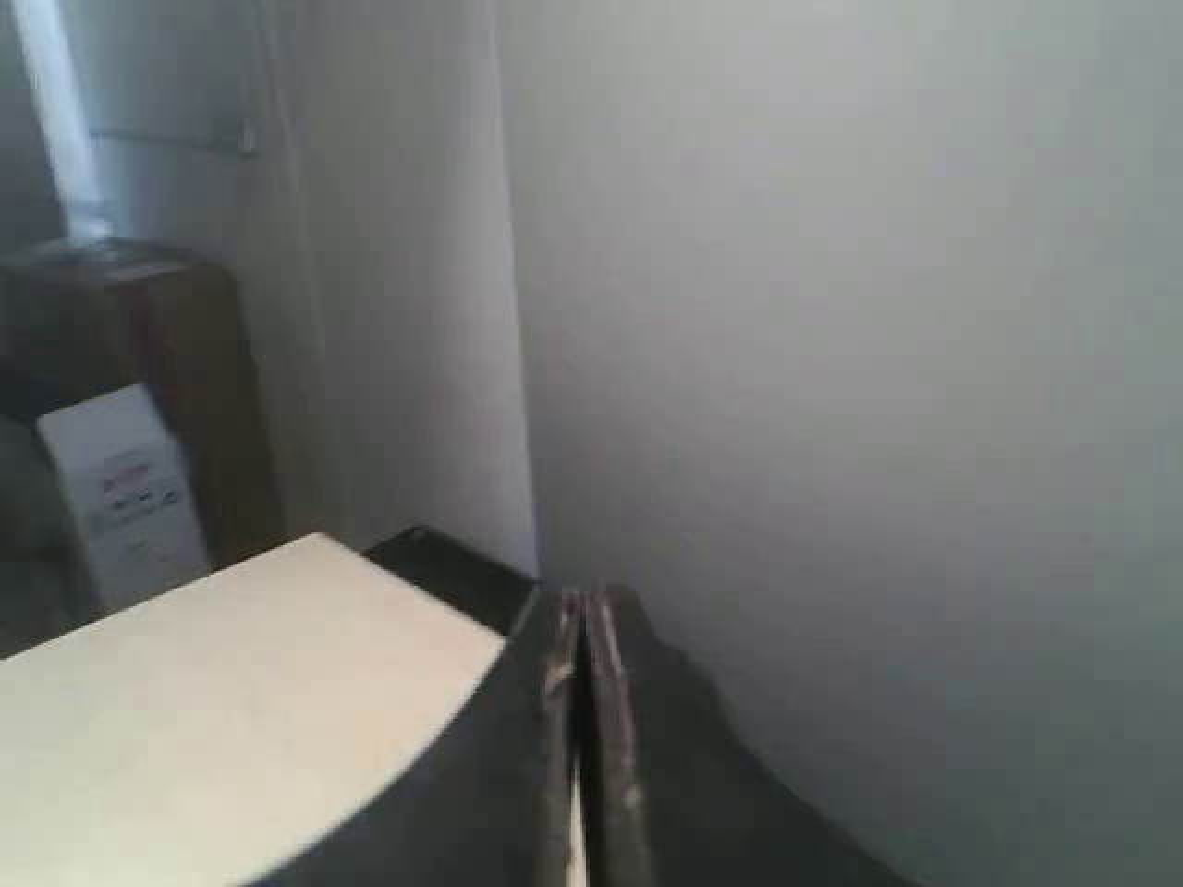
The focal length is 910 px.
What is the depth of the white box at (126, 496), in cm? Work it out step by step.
Actual size ≈ 14.9 cm
Edges: (71, 515), (187, 477)
Size in pixels = √((187 - 71)² + (515 - 477)²) = 122 px
Depth = focal length × actual size / size in pixels = 910 × 14.9 / 122 = 111.1 cm
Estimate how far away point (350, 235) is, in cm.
94.8
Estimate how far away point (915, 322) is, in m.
0.53
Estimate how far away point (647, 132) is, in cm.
61.3
